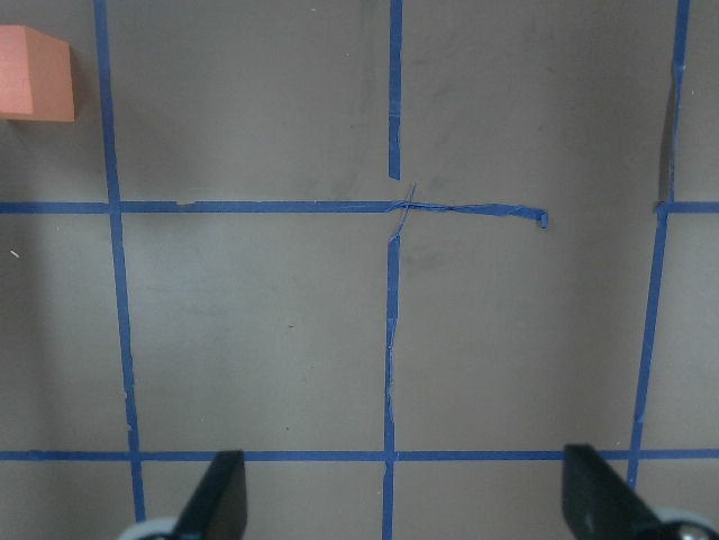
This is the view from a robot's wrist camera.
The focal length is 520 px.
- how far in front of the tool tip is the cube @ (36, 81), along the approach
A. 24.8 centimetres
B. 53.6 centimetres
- A
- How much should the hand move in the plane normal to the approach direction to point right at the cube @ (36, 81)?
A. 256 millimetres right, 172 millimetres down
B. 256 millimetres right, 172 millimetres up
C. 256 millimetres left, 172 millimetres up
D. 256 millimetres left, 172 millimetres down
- C
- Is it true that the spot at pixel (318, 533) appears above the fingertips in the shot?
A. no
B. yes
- A
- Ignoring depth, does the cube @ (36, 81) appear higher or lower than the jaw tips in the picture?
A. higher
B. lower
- A
